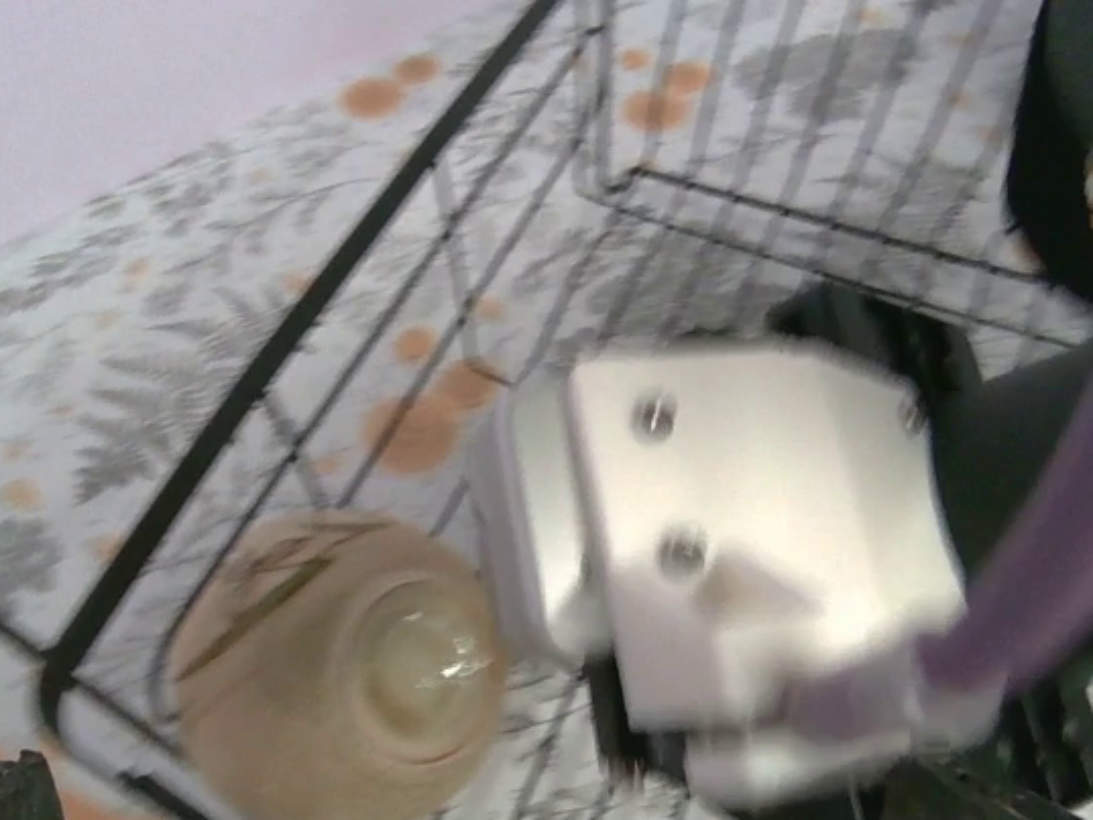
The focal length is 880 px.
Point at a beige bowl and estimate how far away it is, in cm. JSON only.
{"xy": [334, 666], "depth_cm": 25.7}
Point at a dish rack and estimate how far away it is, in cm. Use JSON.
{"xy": [748, 141], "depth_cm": 52.8}
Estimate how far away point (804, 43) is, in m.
0.575
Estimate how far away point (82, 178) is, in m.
0.521
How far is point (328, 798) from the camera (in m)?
0.263
